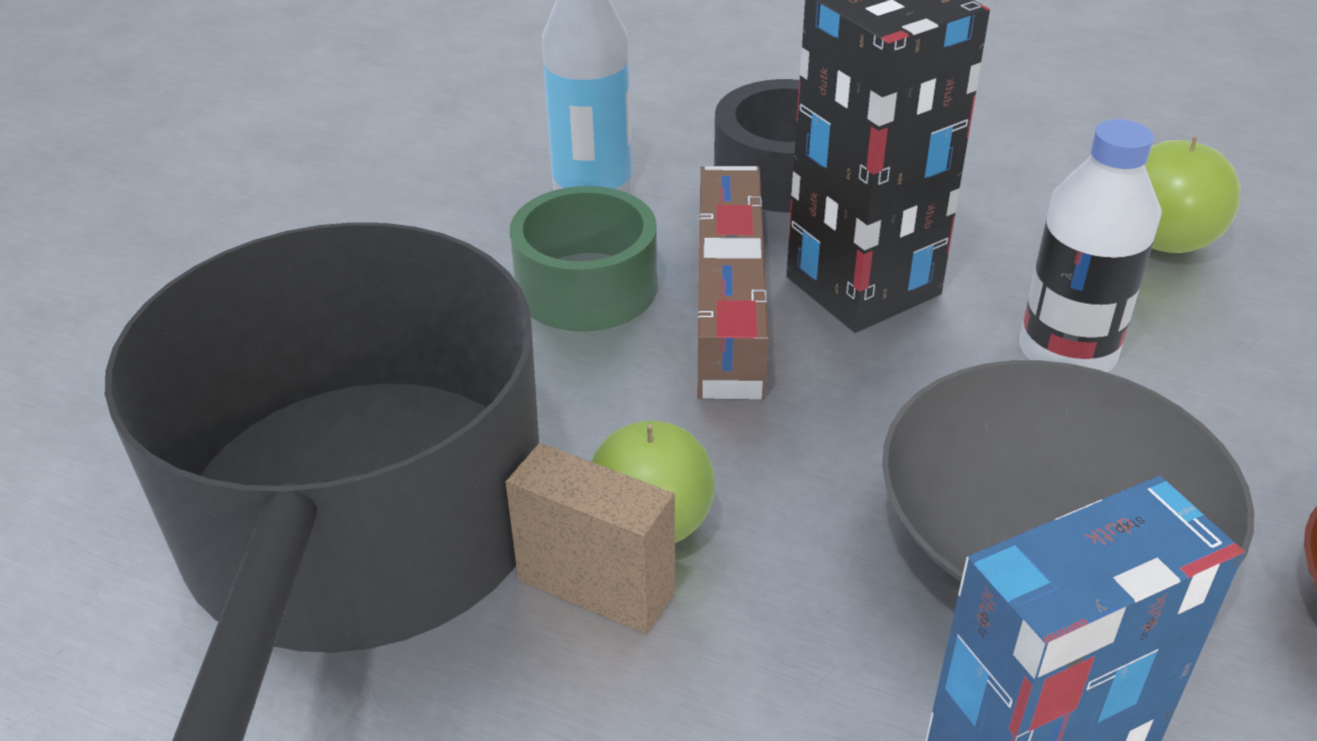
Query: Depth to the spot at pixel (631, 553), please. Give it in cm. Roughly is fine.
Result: 58
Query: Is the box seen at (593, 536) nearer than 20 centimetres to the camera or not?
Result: no
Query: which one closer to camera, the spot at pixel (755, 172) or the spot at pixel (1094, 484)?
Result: spot at pixel (1094, 484)
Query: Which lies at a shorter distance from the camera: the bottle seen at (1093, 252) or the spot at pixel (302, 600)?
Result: spot at pixel (302, 600)
